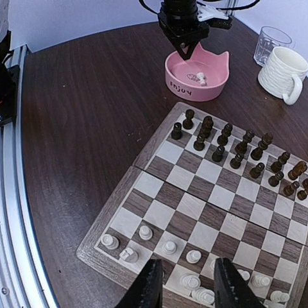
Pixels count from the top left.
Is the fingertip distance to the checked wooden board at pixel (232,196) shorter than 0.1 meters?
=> No
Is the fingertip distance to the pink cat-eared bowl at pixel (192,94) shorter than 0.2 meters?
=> No
